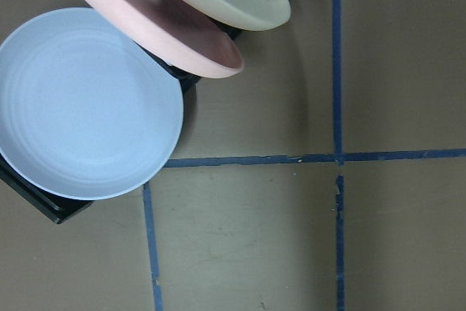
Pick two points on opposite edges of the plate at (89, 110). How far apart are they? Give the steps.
Real size ≈ 20.0 cm
Edge pixels: (1, 45), (154, 173)
Size in pixels = sqrt((154 - 1)^2 + (173 - 45)^2) = 199 px
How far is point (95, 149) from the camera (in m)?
0.443
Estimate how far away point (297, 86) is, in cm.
45.9
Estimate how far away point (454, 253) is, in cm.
50.5
